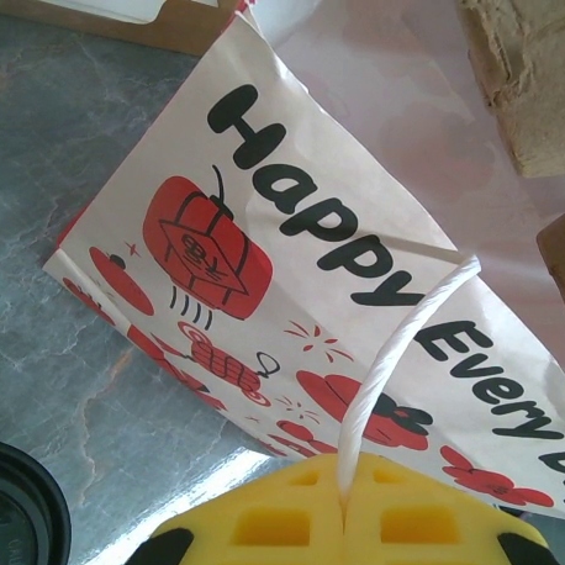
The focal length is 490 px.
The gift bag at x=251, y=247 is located 6.6 cm from the end effector's fingertips.
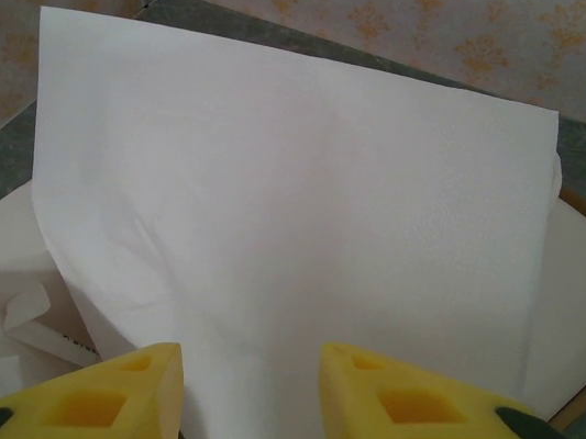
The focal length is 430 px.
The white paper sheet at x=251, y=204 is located 6.8 cm from the end effector's fingertips.
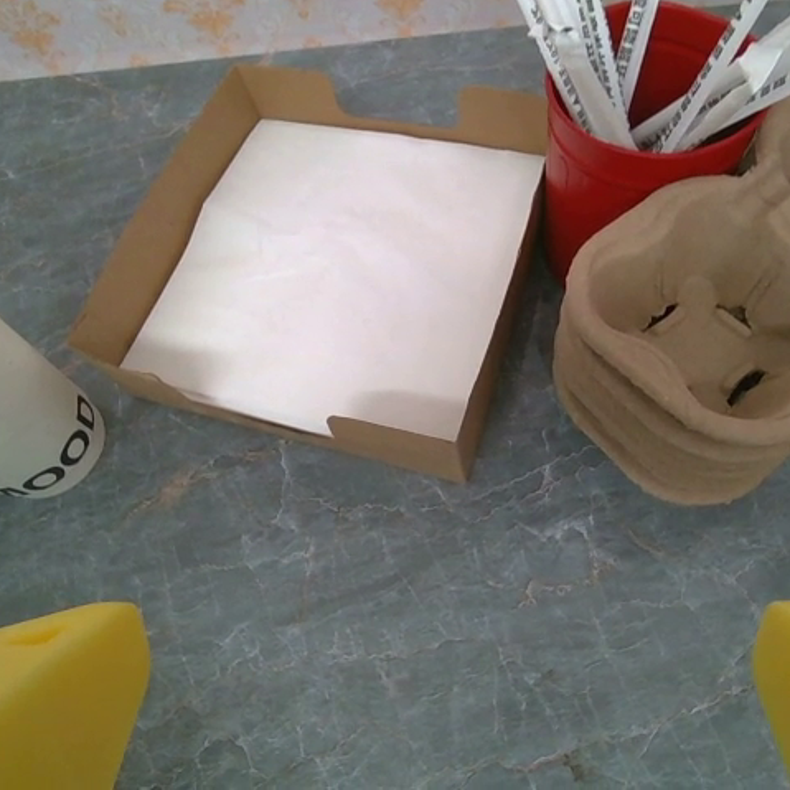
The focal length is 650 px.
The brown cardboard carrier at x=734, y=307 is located 21.8 cm from the end effector's fingertips.
